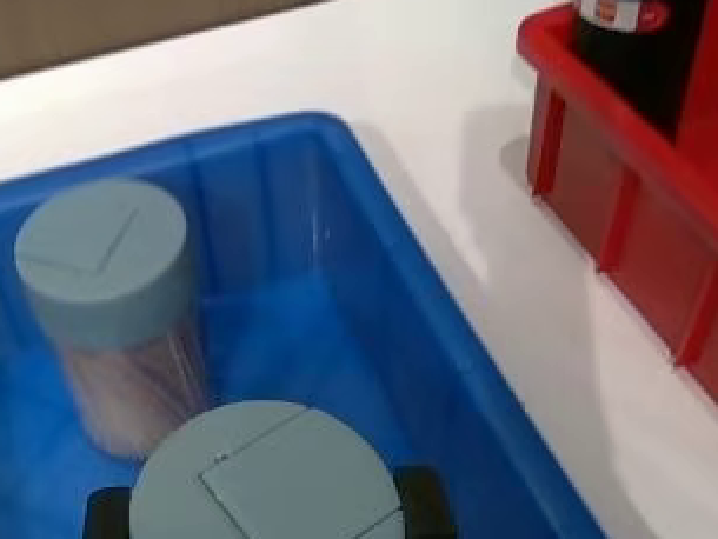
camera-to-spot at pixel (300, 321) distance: 340 mm.
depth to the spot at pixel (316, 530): 171 mm.
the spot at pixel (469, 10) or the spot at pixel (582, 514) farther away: The spot at pixel (469, 10).
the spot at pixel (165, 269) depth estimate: 244 mm.
